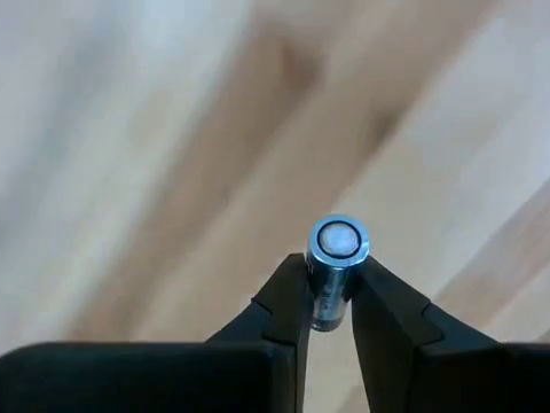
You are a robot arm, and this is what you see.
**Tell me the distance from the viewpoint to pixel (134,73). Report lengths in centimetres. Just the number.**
15.1

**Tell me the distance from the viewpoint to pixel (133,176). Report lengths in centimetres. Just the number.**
16.9

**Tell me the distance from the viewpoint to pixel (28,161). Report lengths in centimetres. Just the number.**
16.3

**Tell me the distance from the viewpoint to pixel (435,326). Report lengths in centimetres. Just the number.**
6.3

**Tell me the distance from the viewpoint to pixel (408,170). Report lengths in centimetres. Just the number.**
17.8

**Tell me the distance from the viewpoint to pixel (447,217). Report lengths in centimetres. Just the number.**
19.1

